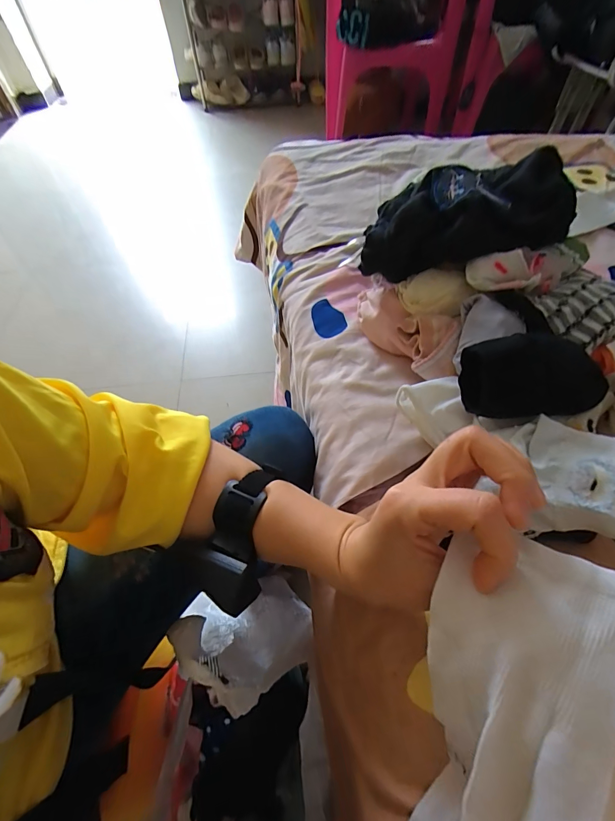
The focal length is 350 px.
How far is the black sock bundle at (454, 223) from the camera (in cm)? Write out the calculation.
Endpoints: (363, 236), (575, 189)
Actual span ≈ 21.3 cm
Span in pixels = sqrt((575 - 363)^2 + (236 - 189)^2) = 217 px
Depth = focal length * actual span / span in pixels = 350 * 21.3 / 217 = 34.4 cm
